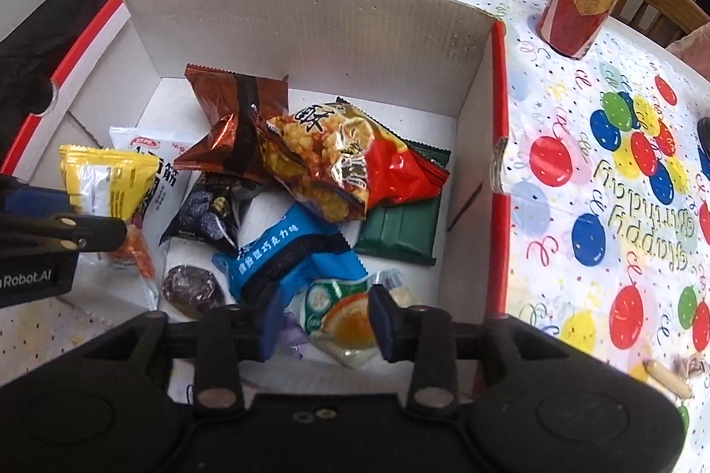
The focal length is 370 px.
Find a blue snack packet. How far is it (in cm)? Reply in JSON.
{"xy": [303, 248], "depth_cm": 20.7}
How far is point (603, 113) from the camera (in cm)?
28.7
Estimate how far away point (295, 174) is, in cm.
20.6
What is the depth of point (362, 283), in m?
0.21
